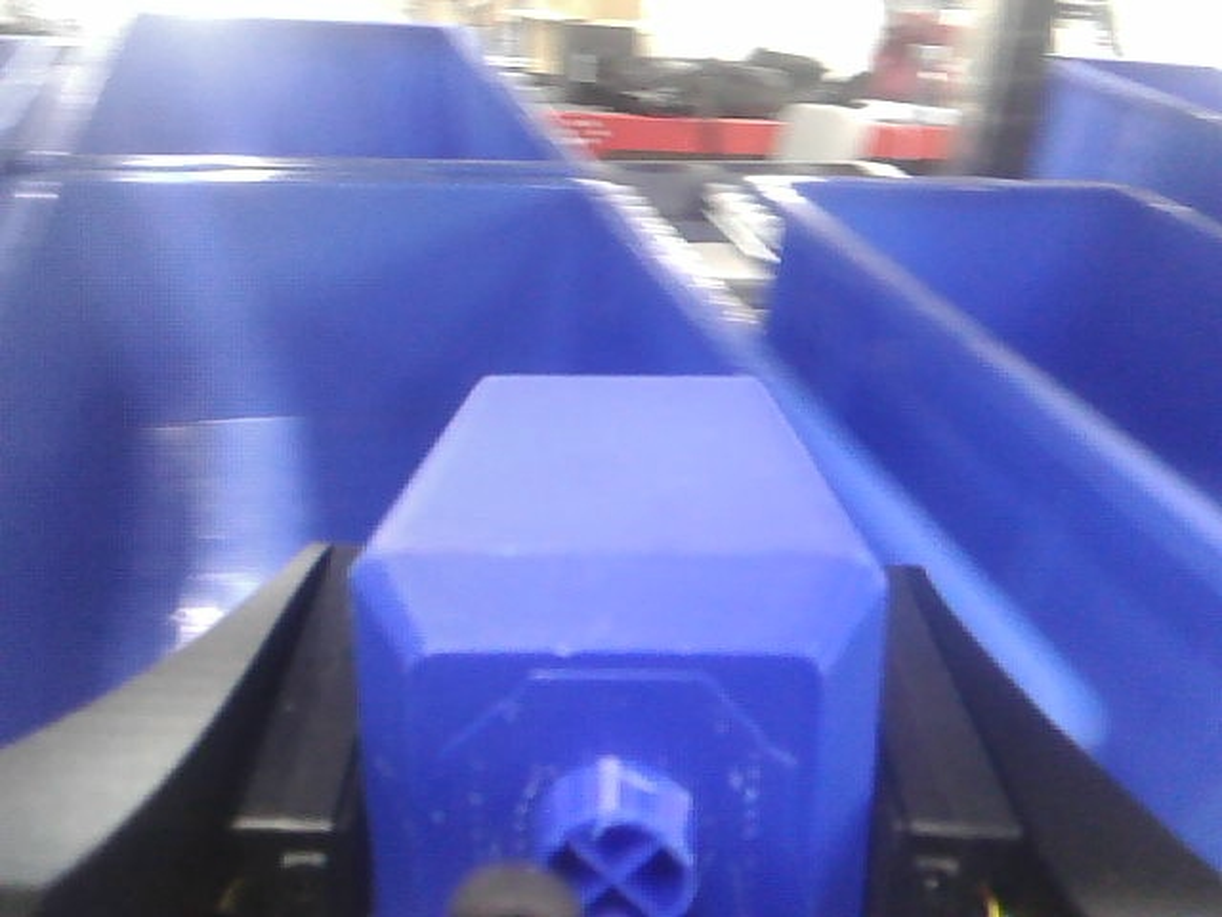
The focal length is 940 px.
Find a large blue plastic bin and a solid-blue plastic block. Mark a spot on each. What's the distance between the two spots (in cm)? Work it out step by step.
Large blue plastic bin: at (289, 365), depth ~ 62.1 cm
Solid-blue plastic block: at (621, 575), depth ~ 7.8 cm
Difference in the image plane ~ 20.4 cm
Depth difference = 62.1 - 7.8 = 54.3 cm
Distance = sqrt(difference in the image plane**2 + depth difference**2) = sqrt(20.4**2 + 54.3**2) = 58.0 cm
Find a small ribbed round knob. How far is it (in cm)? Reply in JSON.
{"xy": [615, 866], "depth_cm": 7.2}
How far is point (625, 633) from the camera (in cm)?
7.2
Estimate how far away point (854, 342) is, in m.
0.57
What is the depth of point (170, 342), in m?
0.59
